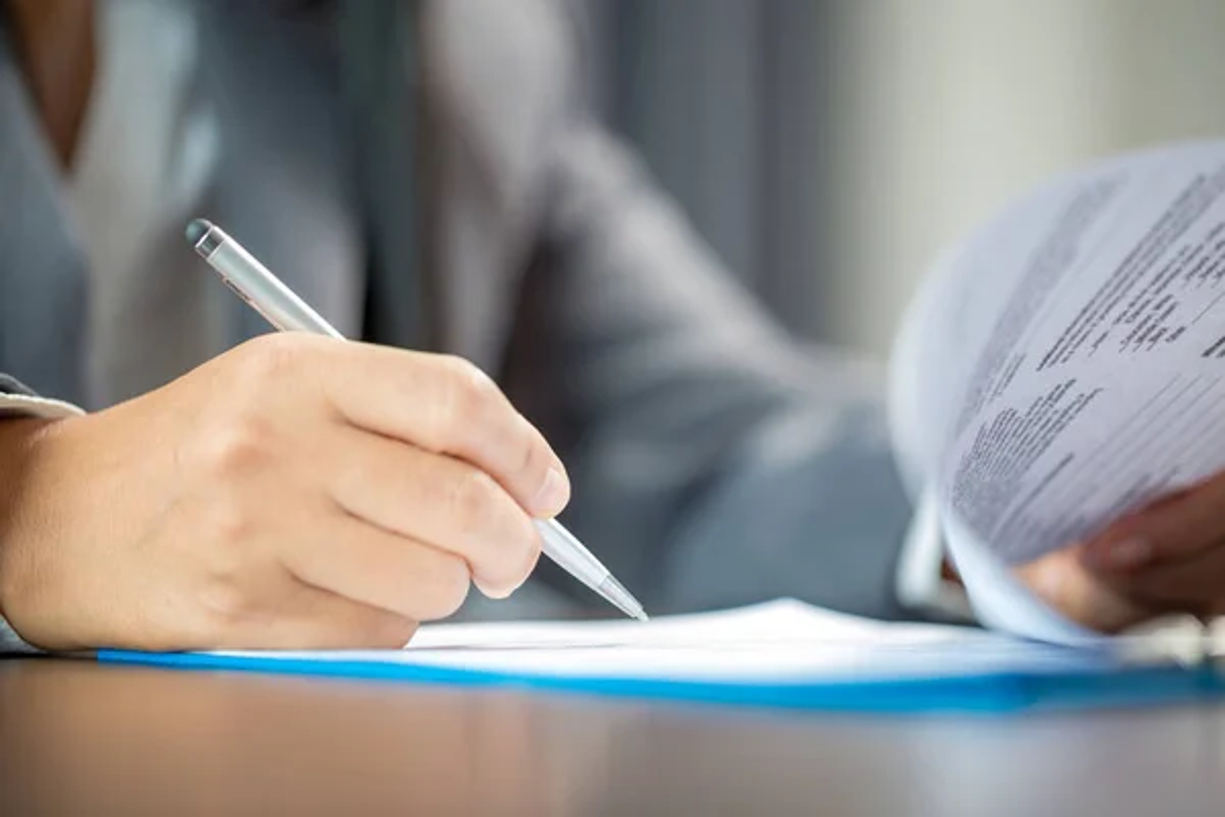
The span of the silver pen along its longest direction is 13.5 cm.
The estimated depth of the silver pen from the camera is 48.9 cm.
